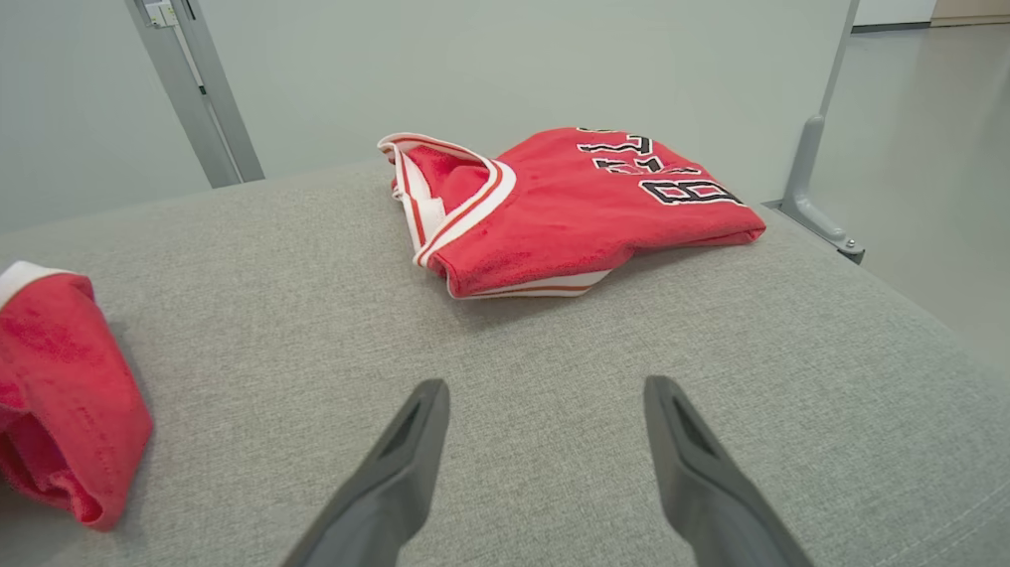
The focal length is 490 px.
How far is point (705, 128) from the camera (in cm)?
84.5
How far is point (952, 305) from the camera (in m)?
1.043
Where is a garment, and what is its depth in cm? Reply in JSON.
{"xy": [530, 219], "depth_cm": 26.2}
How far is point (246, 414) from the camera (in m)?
0.216
